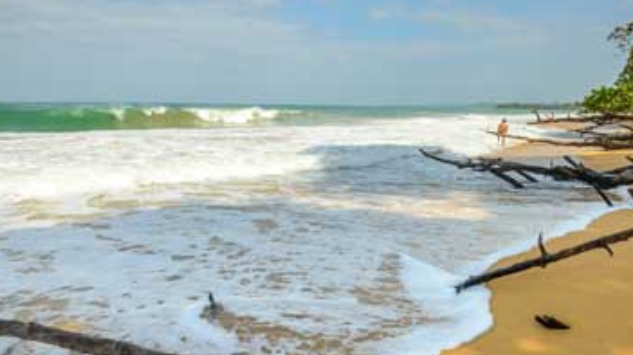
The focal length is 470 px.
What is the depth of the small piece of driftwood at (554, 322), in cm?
277.3
